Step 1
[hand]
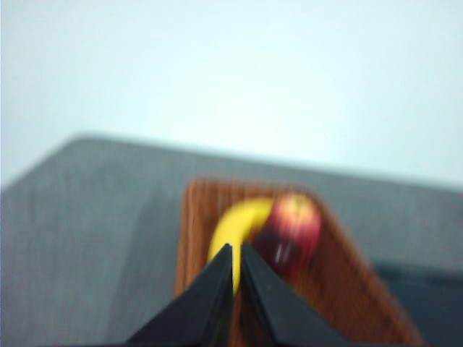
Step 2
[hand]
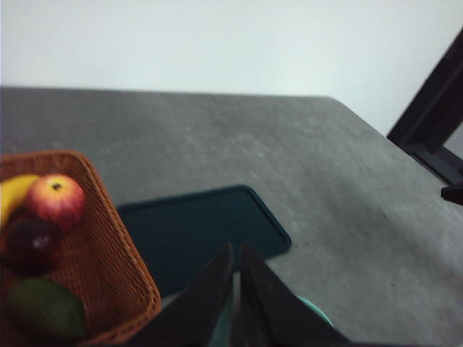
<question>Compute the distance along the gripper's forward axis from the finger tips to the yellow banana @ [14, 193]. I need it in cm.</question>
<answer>27.3 centimeters more.</answer>
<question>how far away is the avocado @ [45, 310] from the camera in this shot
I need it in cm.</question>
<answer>Close to 32.4 centimeters.</answer>
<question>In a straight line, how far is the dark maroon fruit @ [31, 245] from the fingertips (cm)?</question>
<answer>It's 32.6 centimeters.</answer>
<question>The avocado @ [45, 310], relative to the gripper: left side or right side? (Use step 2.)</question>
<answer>Confirmed: left.</answer>
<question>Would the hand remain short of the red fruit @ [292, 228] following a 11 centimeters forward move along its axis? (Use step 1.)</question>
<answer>yes</answer>
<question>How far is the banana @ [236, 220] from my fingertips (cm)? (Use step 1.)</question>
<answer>My estimate: 29.0 centimeters.</answer>
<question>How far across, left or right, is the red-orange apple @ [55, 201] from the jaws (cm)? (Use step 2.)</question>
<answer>It's 21.8 centimeters to the left.</answer>
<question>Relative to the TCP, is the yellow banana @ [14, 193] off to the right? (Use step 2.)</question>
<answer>no</answer>
